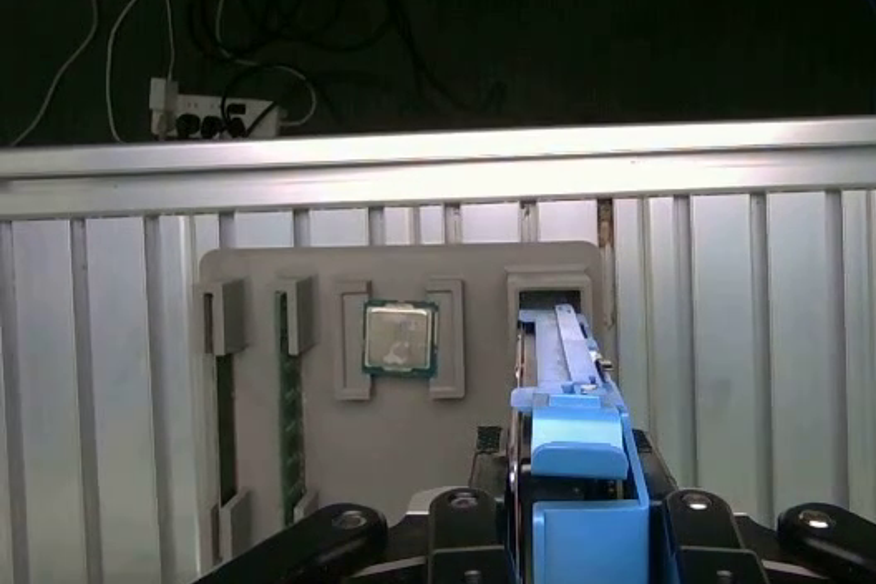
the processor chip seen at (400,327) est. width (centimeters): 3.4
